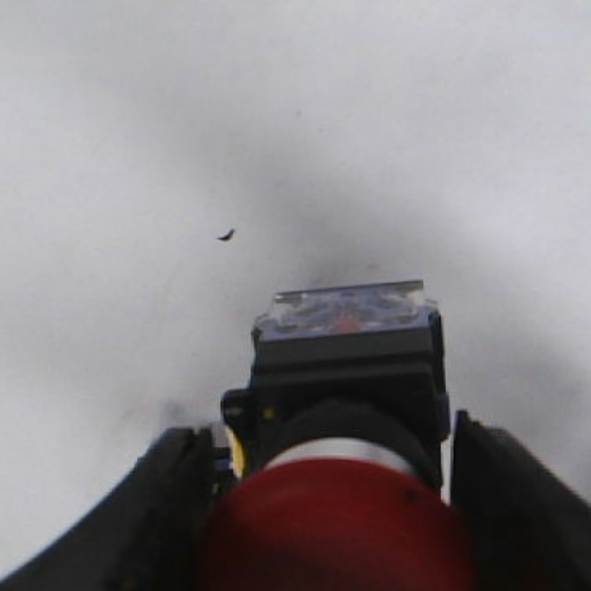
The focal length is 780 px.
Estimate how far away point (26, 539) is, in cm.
24.2
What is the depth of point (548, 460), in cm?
23.6
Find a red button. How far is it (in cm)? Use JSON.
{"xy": [337, 569], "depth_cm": 9.6}
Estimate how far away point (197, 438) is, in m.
0.121
